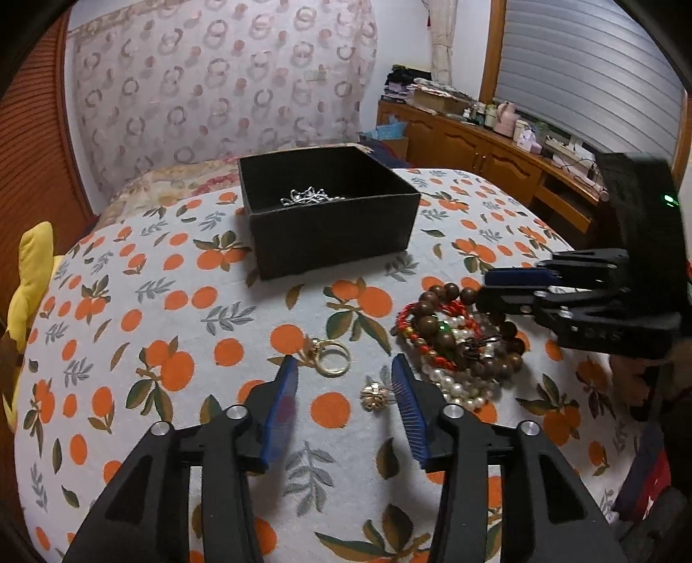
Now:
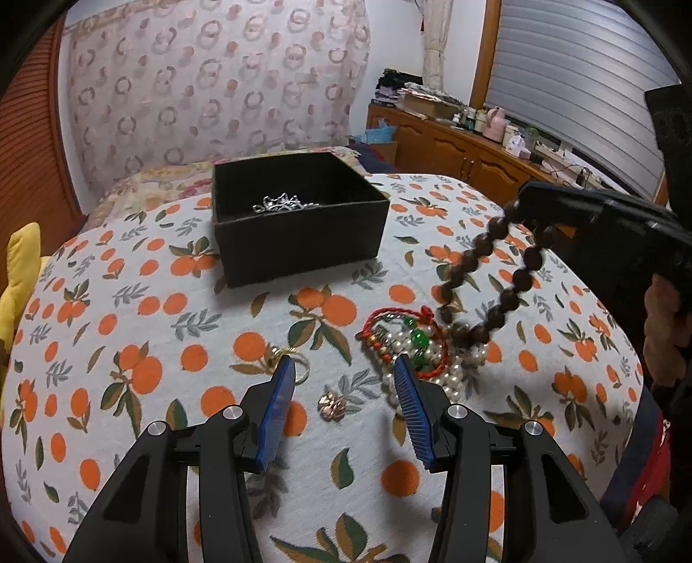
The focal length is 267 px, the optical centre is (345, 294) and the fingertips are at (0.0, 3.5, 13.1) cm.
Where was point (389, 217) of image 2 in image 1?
[418, 209]
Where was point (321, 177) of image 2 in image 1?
[343, 171]
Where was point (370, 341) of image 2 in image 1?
[407, 332]
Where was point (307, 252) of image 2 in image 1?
[341, 244]
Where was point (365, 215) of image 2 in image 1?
[396, 207]
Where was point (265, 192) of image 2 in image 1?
[291, 185]
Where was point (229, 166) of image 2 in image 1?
[254, 160]
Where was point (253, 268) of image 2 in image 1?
[287, 260]
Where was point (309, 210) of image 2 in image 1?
[339, 203]
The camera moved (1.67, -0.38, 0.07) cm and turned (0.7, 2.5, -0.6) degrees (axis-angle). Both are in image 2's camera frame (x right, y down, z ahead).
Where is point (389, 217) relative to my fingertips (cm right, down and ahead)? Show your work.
Same point in image 1: (418, 209)
Lens distortion: too large to triangulate
Estimated depth ≈ 29.0 cm
Right of the camera ≈ 4.9 cm
Down from the camera ≈ -8.8 cm
From the fingertips = (right, down, depth) − fingertips = (4.9, -8.8, 29.0) − (0.0, 3.5, 13.1) = (4.9, -12.3, 15.9) cm
If I closed now, would that point be between the fingertips? no
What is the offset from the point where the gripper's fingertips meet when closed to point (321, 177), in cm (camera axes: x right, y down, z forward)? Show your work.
Same point in image 1: (343, 171)
Lens distortion: too large to triangulate
Estimated depth ≈ 27.7 cm
Right of the camera ≈ -2.7 cm
Down from the camera ≈ -13.1 cm
From the fingertips = (right, down, depth) − fingertips = (-2.7, -13.1, 27.7) − (0.0, 3.5, 13.1) = (-2.7, -16.6, 14.6) cm
If I closed now, would that point be between the fingertips? no
